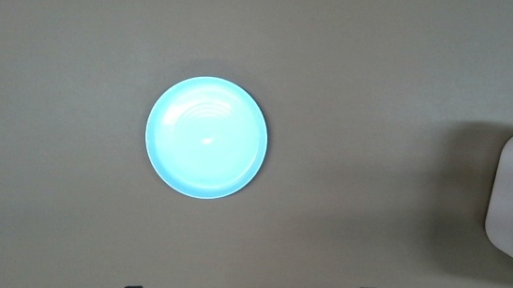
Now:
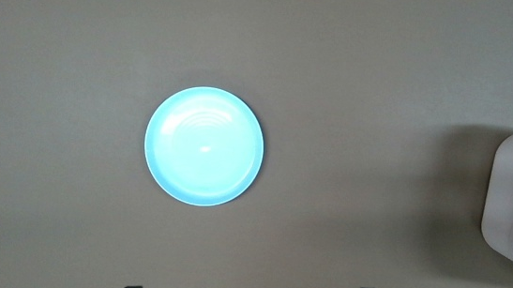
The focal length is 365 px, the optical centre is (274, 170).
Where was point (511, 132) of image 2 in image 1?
out of view
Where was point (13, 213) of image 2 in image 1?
[9, 202]
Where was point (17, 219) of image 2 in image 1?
[13, 209]
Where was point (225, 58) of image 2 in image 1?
[230, 48]
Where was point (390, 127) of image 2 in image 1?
[396, 122]
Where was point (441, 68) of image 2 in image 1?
[449, 63]
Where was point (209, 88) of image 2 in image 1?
[213, 78]
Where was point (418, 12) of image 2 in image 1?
[428, 5]
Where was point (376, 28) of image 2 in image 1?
[385, 20]
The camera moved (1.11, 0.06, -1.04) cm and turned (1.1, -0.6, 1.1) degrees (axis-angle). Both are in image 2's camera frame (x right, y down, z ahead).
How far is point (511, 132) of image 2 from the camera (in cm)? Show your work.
In image 1: out of view, so can't triangulate
Estimated depth ≈ 58.4 cm
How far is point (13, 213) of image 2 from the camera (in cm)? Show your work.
In image 1: (9, 202)
Lens distortion: small
Without the rotation = (9, 202) rotated by (-1.1, 0.6, -1.1) degrees = (15, 214)
Disparity in x = 15 - 13 = 2 px, too small to triangulate
Estimated depth ≈ 59.4 cm
